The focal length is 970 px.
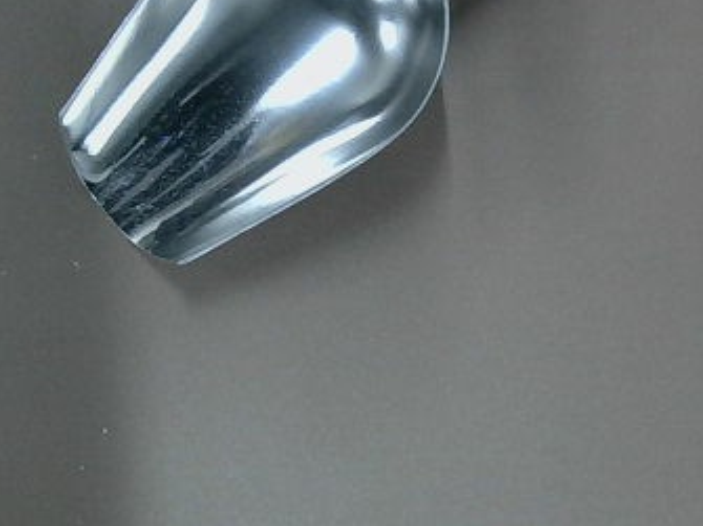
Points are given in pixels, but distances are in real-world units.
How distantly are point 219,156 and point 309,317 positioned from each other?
6.9cm

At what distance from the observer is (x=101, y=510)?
35.5 centimetres

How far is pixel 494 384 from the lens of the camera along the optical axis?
0.362 meters

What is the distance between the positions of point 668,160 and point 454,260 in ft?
0.286

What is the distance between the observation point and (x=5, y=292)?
353 millimetres

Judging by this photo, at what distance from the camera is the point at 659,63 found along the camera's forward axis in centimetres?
36.4

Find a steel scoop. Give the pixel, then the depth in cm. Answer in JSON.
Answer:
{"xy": [263, 72], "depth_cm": 33.2}

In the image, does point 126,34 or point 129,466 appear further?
point 129,466

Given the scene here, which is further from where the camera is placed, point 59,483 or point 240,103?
point 59,483

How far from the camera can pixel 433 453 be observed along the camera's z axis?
0.361m

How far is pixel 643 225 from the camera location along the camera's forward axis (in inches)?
14.33

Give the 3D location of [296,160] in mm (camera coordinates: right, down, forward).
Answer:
(-19, -35, 331)

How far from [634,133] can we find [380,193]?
96 mm

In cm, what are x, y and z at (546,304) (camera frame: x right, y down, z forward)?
(7.2, 1.5, 36.2)

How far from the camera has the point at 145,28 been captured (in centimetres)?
32.8

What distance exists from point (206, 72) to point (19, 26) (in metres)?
0.079

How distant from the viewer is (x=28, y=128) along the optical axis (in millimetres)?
353
